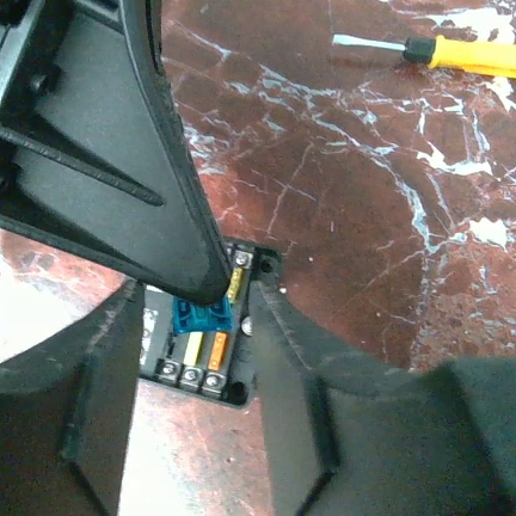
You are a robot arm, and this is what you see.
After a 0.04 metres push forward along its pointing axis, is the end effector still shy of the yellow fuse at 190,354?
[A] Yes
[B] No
B

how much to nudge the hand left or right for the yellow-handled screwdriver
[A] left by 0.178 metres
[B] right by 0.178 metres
B

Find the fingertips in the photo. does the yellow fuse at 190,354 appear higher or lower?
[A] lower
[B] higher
A

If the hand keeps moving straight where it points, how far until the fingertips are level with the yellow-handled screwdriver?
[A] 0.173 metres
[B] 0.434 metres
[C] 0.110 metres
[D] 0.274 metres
A

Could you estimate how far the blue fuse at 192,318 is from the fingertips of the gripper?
0.010 metres

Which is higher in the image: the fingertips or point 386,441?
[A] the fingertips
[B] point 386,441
A

